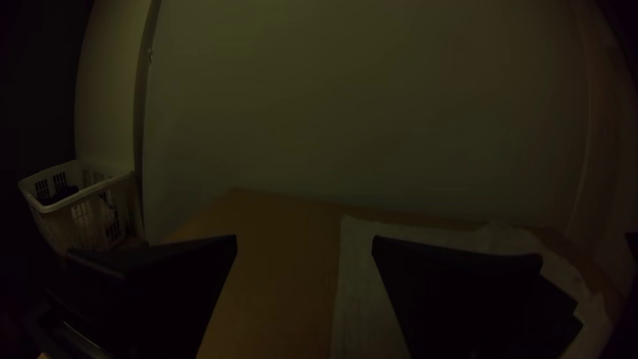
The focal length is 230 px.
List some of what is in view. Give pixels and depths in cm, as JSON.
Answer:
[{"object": "shirt", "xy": [359, 292], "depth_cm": 25.7}]

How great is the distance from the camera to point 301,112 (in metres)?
0.554

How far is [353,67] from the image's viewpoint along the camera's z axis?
507mm

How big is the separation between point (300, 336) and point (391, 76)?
0.564 meters

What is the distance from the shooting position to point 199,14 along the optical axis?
499mm

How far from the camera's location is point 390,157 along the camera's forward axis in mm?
556

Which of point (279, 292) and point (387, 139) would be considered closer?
point (279, 292)

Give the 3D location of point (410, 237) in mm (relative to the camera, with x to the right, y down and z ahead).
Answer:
(207, 107, 408)

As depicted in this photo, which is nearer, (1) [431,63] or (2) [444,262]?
(2) [444,262]

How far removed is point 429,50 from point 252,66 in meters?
0.471

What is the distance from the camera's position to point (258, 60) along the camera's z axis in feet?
1.728

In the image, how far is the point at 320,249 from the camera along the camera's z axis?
34.9 cm

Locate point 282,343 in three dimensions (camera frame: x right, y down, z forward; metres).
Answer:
(-0.021, 0.154, 0.179)

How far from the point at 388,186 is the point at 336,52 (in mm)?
369

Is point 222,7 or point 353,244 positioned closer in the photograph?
point 353,244

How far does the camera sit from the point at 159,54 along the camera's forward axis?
547 mm

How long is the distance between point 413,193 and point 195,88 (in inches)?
26.55

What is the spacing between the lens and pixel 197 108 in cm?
58.0
